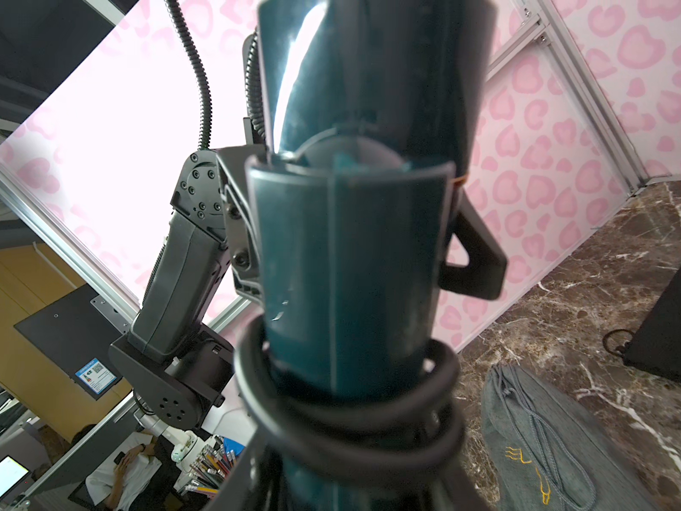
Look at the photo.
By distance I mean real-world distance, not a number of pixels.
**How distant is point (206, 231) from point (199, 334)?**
roughly 140 millimetres

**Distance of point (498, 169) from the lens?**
The camera is 651 millimetres from point (498, 169).

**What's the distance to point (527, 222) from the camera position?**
672 millimetres, roughly.

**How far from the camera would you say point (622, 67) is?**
I'd estimate 541 millimetres.

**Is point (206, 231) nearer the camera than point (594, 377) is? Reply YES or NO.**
YES

